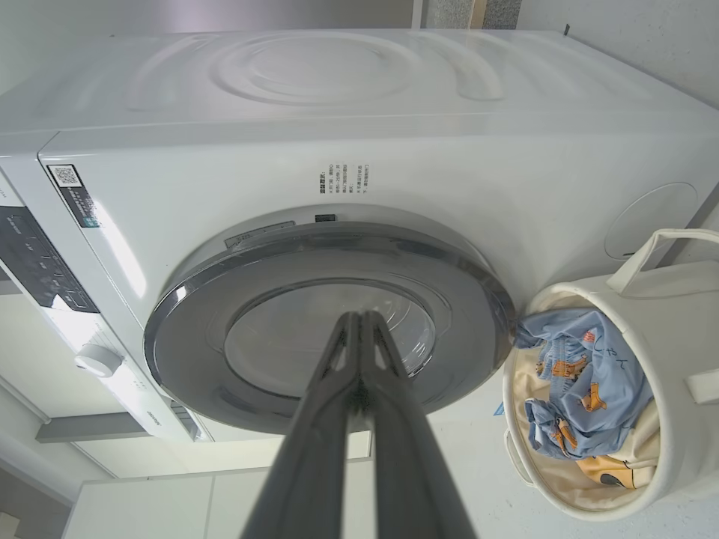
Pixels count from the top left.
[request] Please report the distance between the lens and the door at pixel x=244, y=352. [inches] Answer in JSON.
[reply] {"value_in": 20.5}
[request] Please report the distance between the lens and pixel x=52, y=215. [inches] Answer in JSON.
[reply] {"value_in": 13.8}
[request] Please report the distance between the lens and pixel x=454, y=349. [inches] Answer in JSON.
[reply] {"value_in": 20.9}
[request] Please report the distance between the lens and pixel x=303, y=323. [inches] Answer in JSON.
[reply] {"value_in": 20.1}
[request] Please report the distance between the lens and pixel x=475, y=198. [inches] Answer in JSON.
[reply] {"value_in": 15.1}
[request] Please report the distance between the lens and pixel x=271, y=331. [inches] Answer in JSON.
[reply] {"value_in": 19.9}
